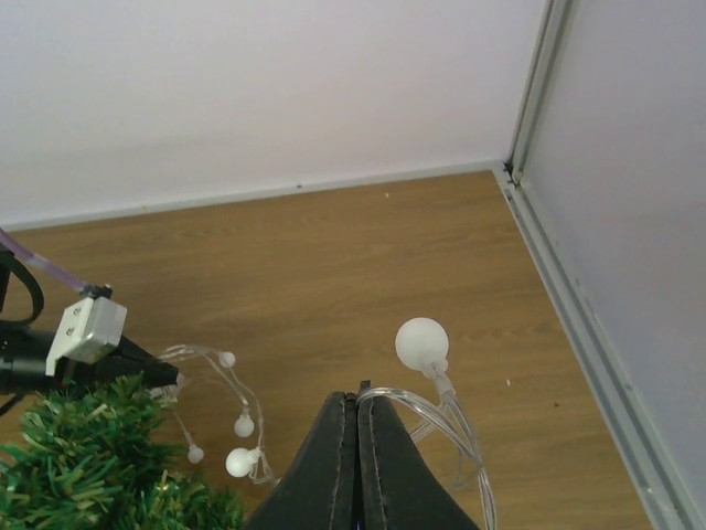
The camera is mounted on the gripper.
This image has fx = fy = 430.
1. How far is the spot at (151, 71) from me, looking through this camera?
55.7 centimeters
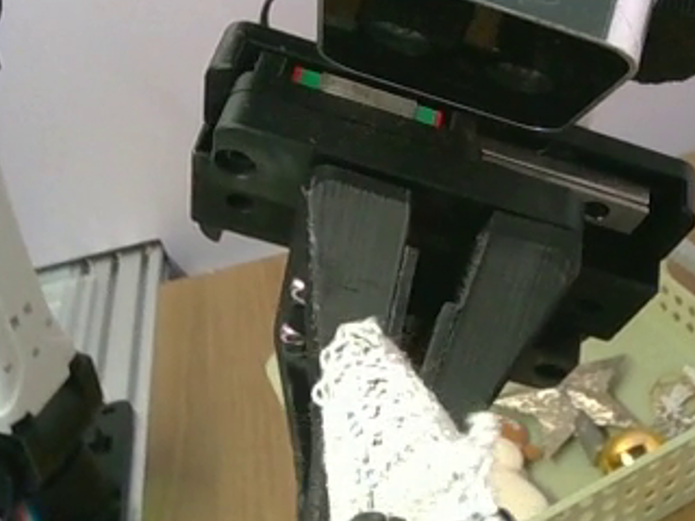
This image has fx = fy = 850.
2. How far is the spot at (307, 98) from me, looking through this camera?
16.0 centimeters
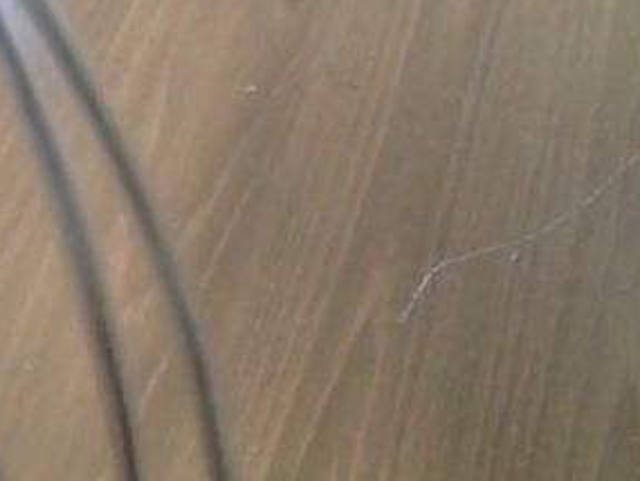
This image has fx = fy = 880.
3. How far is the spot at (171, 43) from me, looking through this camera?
32.5 centimeters
